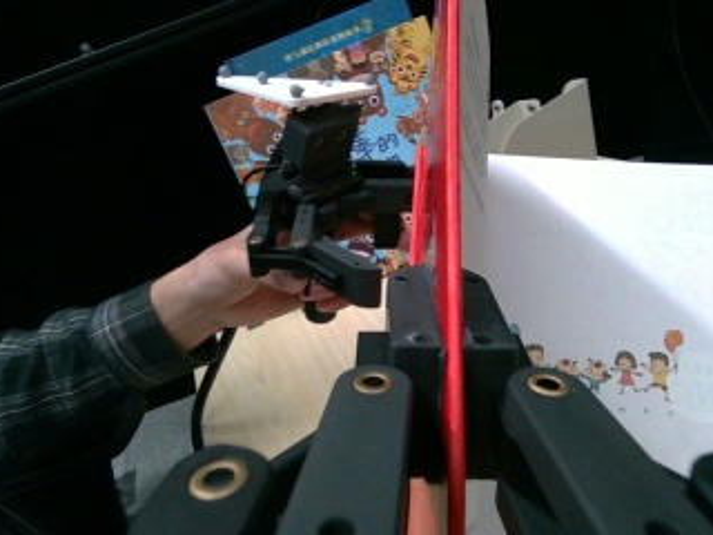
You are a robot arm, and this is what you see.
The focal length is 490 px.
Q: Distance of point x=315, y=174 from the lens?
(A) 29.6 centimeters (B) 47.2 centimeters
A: (A)
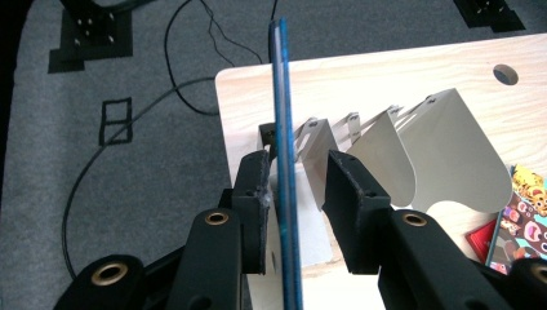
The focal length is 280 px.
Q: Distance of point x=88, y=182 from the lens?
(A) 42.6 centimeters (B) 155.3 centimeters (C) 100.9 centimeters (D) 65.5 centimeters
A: (C)
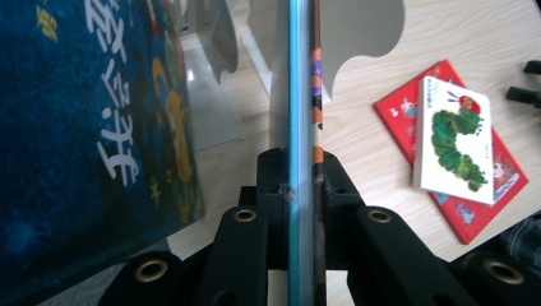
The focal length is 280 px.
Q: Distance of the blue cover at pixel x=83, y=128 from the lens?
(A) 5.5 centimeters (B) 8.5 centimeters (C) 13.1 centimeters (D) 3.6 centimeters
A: (B)
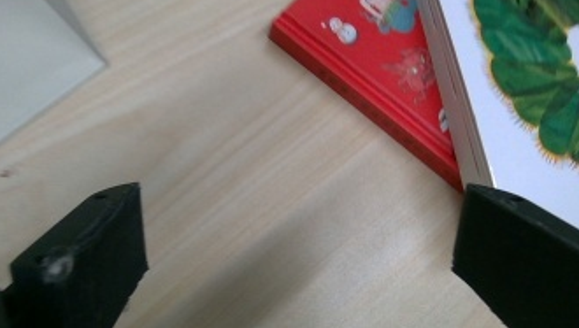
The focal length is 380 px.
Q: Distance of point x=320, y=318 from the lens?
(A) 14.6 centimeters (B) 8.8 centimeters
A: (A)
